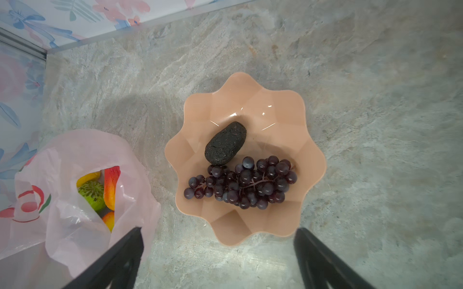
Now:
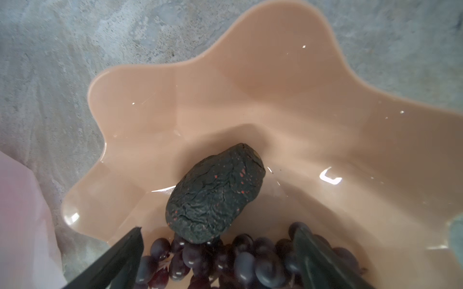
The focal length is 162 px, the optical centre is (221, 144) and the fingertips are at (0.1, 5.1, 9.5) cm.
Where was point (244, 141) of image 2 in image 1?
[237, 121]
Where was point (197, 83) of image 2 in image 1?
[218, 99]
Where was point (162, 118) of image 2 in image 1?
[205, 115]
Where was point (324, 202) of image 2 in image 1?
[276, 145]
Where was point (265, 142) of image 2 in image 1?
[247, 123]
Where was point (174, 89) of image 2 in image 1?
[210, 102]
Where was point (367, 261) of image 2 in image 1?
[295, 163]
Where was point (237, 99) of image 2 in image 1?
[234, 105]
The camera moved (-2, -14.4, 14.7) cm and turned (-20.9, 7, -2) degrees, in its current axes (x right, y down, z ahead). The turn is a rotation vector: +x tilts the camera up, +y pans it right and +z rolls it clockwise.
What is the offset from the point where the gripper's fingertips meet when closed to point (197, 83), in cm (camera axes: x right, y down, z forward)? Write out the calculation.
In image 1: (218, 99)
Lens distortion: small, but non-square pixels can throw off triangulation
Depth ≈ 10.2 cm
Right of the camera ≈ -1.5 cm
Down from the camera ≈ -3.6 cm
Offset = (right, down, depth) - fingertips = (-1.5, -3.6, 10.2) - (0.1, 5.1, 9.5) = (-1.6, -8.7, 0.7) cm
Is that point where the fingertips would close? no
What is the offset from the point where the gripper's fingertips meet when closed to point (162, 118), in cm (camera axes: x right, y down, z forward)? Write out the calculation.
In image 1: (205, 115)
Lens distortion: small, but non-square pixels can throw off triangulation
Depth ≈ 12.0 cm
Right of the camera = (x - centre x) × depth / focal length = (162 - 221) × 12.0 / 162 = -4.4 cm
Down from the camera = (y - centre y) × depth / focal length = (118 - 144) × 12.0 / 162 = -1.9 cm
Offset = (right, down, depth) - fingertips = (-4.4, -1.9, 12.0) - (0.1, 5.1, 9.5) = (-4.5, -7.0, 2.5) cm
Is that point where the fingertips would close? no
